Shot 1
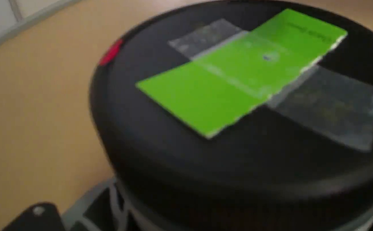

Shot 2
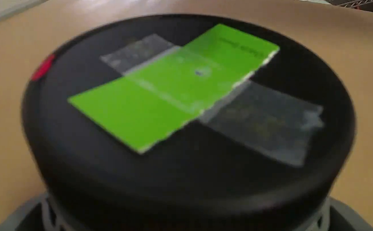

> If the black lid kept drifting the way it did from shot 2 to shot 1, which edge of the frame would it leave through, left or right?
right
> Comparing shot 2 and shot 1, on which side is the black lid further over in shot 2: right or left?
left
